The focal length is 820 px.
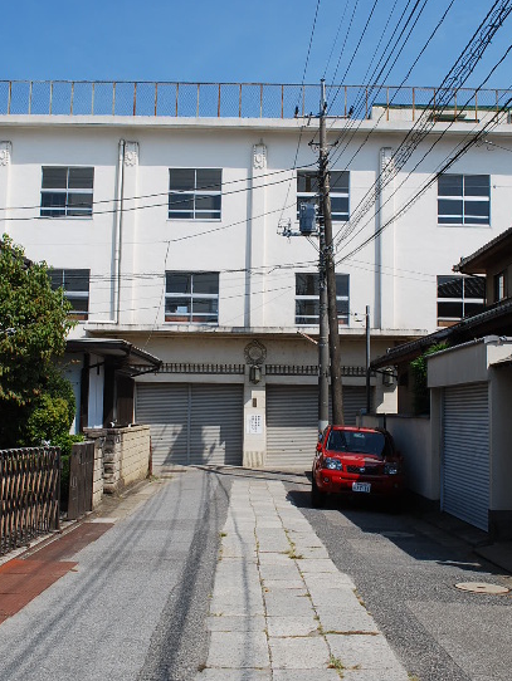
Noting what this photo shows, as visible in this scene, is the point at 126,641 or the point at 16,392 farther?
the point at 16,392

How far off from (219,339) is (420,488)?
12887 millimetres

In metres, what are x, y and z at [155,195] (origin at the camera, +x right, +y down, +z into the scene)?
(-3.54, -5.11, 28.71)

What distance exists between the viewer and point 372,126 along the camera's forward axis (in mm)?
28502

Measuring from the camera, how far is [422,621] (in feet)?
24.3

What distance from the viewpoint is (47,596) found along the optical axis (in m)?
8.08

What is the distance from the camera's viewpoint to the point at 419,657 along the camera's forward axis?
6.24 meters

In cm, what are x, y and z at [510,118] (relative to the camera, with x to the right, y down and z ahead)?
(920, -804, 2934)

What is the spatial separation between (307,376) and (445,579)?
759 inches

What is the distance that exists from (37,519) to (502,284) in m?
14.6

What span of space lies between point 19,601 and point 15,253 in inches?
294

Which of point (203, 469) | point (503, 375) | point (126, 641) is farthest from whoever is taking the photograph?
point (203, 469)

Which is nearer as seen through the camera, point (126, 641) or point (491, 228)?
point (126, 641)

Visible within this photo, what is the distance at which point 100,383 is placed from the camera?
825 inches

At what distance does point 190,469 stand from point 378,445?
1099 centimetres

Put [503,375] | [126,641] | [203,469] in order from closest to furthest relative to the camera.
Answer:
[126,641] → [503,375] → [203,469]

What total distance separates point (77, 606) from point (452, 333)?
11.1m

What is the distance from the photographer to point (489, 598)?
845cm

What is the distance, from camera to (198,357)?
2857 cm

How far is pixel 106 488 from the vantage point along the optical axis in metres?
16.7

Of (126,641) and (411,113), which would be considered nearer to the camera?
(126,641)

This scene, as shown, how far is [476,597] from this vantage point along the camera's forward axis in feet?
27.9

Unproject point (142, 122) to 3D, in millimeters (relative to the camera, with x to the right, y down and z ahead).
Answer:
(-3944, -7607, 28391)
